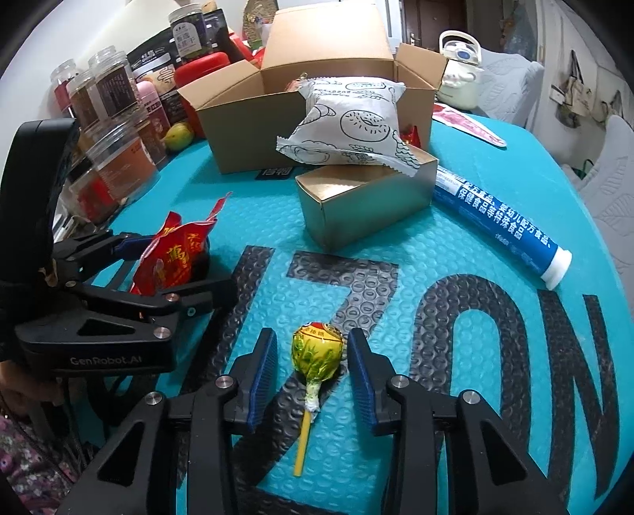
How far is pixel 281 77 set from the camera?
327 millimetres

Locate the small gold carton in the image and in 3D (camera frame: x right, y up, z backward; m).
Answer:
(365, 202), at (0.032, 0.042, -0.143)

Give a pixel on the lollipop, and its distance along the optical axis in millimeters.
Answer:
(317, 349), 105 millimeters

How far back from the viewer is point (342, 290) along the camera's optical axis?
145 mm

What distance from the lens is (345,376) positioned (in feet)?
0.375

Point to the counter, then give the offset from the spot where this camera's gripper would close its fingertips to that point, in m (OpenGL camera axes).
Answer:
(456, 253), offset (0.100, 0.048, -0.020)

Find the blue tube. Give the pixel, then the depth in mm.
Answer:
[503,222], 130 mm

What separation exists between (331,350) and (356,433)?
4.4cm

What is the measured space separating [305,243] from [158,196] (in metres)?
0.227

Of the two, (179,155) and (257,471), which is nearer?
(257,471)

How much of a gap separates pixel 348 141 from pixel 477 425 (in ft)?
0.475

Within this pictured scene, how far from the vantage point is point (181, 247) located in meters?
0.133

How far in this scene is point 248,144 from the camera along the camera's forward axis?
0.220 metres

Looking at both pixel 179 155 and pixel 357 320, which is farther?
pixel 179 155

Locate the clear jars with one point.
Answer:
[115, 158]

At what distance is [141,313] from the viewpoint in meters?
0.093

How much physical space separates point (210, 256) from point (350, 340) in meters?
0.125

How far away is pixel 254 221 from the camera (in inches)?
7.64

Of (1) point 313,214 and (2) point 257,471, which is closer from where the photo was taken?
(2) point 257,471

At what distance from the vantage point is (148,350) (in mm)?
80

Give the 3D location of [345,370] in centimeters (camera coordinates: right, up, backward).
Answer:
(1.7, -5.1, -11.6)

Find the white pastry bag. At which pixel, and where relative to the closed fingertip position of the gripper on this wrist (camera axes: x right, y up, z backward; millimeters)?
[349, 123], offset (20, 120, 11)

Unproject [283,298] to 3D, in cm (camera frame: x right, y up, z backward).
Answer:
(-1.8, -1.7, -14.7)
